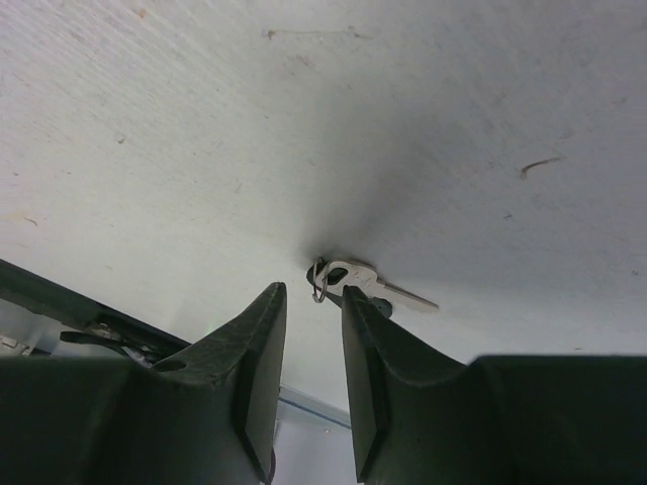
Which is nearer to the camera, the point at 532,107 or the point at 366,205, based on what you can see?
the point at 532,107

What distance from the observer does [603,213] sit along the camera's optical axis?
9.9cm

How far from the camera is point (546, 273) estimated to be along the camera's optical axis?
127 millimetres

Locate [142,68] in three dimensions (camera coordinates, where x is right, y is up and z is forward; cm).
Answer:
(-4.4, 4.2, 9.6)

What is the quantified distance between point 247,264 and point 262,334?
0.089 meters

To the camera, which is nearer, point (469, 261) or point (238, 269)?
point (469, 261)

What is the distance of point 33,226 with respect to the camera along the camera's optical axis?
0.677 feet

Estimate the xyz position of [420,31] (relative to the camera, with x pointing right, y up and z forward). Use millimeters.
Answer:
(18, 38, 72)

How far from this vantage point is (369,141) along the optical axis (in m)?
0.098

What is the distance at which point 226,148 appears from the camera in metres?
0.114

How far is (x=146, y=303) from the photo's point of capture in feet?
0.919

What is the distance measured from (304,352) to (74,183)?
0.606 ft

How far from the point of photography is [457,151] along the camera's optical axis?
0.308ft

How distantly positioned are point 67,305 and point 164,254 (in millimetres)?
230

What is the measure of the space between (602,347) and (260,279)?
148mm

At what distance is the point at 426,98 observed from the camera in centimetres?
8.4

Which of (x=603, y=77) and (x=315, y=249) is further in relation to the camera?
(x=315, y=249)

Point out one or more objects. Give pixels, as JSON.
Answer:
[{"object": "black tag", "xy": [380, 305]}]
